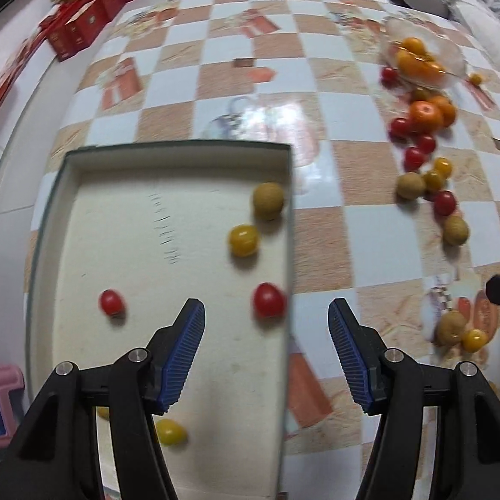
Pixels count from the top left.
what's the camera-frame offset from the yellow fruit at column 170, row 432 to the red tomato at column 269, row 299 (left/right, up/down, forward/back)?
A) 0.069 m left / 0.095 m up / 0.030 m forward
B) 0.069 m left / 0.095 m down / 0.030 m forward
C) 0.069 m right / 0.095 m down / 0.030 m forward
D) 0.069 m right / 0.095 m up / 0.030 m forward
D) 0.069 m right / 0.095 m up / 0.030 m forward
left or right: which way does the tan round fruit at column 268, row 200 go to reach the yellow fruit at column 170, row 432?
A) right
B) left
B) left
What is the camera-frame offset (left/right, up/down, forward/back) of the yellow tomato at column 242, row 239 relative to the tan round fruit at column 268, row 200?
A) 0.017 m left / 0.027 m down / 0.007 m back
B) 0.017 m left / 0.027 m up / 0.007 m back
A) 0.017 m left / 0.027 m down / 0.007 m back
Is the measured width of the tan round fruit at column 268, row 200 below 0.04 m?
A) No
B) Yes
B) Yes
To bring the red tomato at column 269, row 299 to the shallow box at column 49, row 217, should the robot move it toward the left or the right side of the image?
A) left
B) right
A) left
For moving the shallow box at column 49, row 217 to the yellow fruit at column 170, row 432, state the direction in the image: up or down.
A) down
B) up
A) down
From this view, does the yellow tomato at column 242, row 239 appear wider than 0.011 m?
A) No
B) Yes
B) Yes
